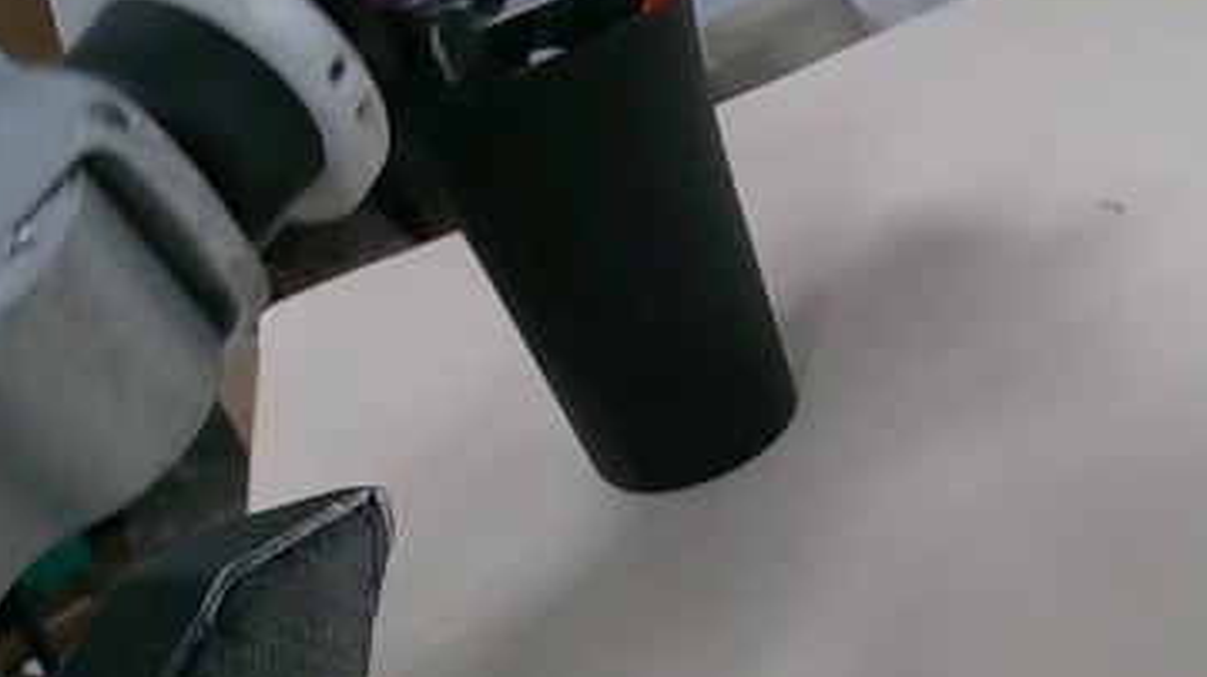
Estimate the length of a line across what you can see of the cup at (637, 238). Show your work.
Physical size ≈ 6.2 cm
Edges: (495, 277), (741, 211)
Size in the image = √((741 - 495)² + (277 - 211)²) = 255 px
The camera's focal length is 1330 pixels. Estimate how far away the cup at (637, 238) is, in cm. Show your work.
Distance from the camera = focal length × physical size / size in the image = 1330 × 6.2 / 255 = 32.3 cm
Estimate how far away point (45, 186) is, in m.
0.201
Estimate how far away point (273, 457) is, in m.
0.470
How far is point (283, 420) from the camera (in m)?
0.497
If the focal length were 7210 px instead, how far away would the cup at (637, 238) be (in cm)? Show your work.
Distance from the camera = focal length × physical size / size in the image = 7210 × 6.2 / 255 = 175.3 cm
